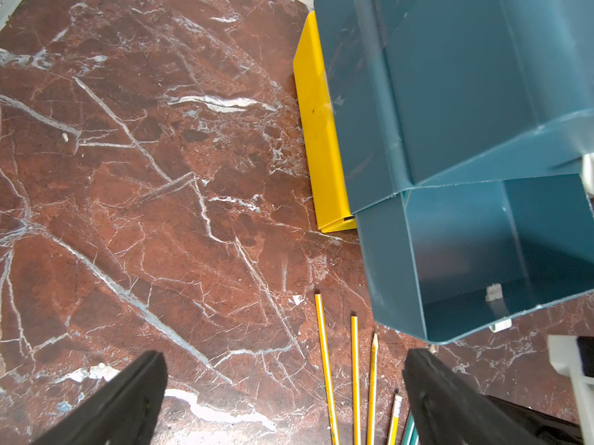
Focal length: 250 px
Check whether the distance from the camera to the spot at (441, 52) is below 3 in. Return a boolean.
false
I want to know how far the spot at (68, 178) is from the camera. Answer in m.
0.231 m
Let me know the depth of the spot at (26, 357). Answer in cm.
19.9 cm
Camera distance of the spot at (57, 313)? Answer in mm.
211 mm
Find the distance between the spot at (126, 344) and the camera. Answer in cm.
22.2 cm
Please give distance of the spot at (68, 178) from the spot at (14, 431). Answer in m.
0.203 m
